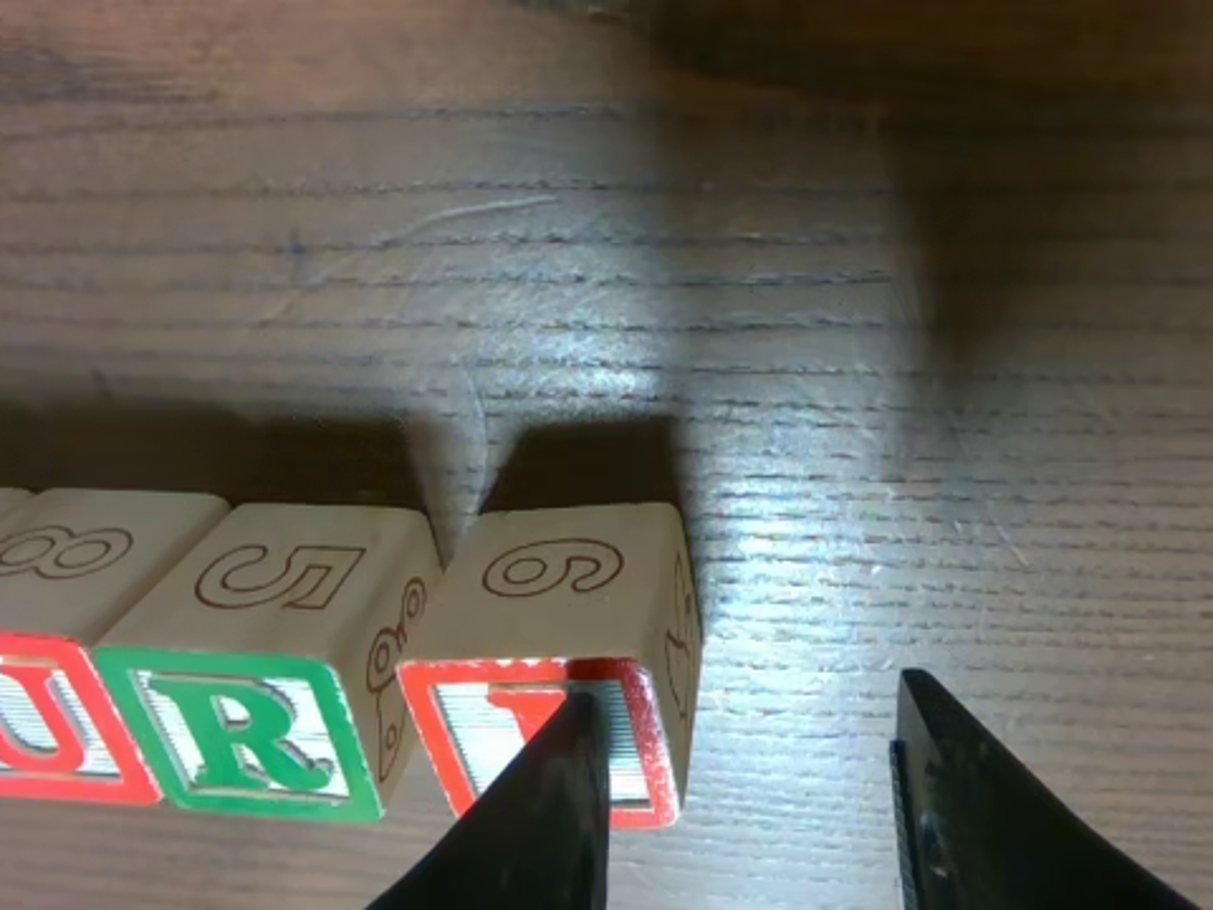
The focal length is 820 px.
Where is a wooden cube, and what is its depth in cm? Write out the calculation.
Position in the image: (26, 736)
Opposite edges: (60, 796), (77, 491)
Size in the image = √((77 − 60)² + (796 − 491)²) = 305 px
True size ≈ 4.2 cm
Depth = focal length × true size / size in the image = 820 × 4.2 / 305 = 11.3 cm
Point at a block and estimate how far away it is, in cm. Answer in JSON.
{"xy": [251, 658], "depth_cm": 9.5}
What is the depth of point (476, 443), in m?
0.11
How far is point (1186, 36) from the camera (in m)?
0.08
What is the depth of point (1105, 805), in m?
0.14
